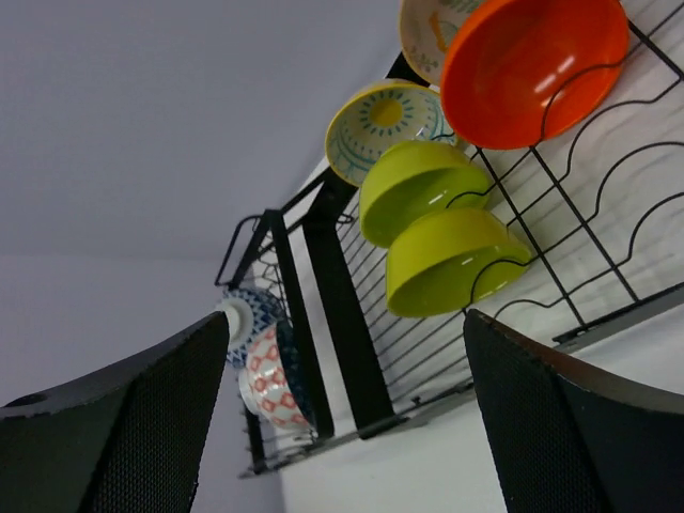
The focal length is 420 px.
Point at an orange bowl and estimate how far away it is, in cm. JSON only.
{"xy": [514, 53], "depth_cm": 26.0}
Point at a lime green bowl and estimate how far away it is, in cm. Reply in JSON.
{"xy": [423, 289], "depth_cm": 33.7}
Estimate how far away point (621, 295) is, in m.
0.267
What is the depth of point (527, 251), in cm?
28.5
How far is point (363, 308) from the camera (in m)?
0.501
